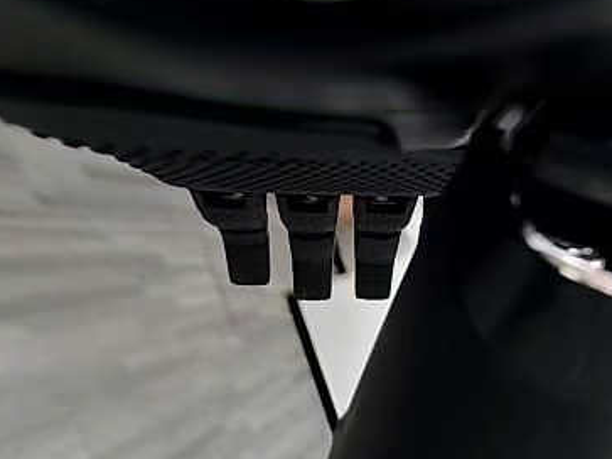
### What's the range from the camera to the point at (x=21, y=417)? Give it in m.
I'd say 0.753 metres.

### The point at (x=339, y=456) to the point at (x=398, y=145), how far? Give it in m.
Estimated: 0.054 metres.

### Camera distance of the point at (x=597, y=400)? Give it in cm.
Approximately 5.7 centimetres.

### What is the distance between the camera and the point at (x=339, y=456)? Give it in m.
Maybe 0.086 metres.

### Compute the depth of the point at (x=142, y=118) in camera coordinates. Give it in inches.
The point at (x=142, y=118) sits about 2.7 inches away.

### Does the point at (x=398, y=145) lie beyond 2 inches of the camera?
Yes

